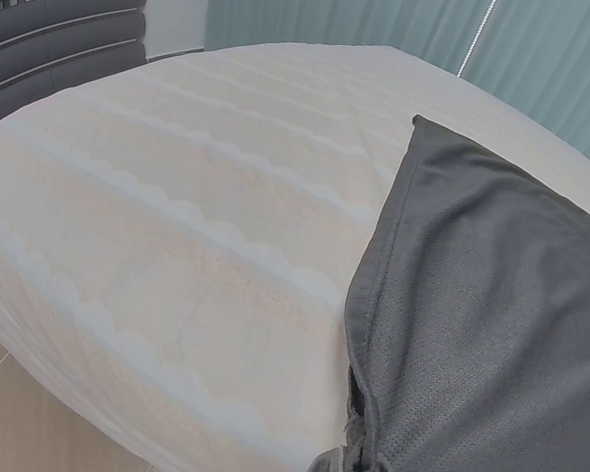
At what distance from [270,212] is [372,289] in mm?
81

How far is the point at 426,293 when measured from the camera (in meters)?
0.15

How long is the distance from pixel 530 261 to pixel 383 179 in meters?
0.14

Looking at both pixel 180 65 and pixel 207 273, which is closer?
pixel 207 273

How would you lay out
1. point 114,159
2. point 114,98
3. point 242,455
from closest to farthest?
point 242,455
point 114,159
point 114,98

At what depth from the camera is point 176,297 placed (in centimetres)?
13.9

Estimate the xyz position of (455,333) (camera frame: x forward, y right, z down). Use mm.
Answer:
(135, 83, 49)

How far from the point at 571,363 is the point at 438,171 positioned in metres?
0.20

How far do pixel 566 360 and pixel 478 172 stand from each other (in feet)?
0.71

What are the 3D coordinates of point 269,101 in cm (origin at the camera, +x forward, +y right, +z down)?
(33.9, -3.2, -15.3)

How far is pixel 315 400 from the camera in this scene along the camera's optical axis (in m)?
0.11

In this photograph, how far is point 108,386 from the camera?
13.2 centimetres

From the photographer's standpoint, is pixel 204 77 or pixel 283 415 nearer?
pixel 283 415

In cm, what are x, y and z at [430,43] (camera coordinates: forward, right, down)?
(138.2, 65.5, -104.9)

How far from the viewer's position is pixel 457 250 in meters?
0.18

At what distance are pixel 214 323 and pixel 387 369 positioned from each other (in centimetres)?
8.1

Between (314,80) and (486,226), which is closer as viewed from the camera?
(486,226)

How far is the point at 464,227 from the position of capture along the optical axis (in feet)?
0.68

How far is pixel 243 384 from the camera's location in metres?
0.12

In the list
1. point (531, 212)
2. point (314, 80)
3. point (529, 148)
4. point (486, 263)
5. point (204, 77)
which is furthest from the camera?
point (529, 148)

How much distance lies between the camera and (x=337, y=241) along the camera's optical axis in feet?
0.60

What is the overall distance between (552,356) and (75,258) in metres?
0.29

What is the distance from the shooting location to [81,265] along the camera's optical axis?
0.481 ft
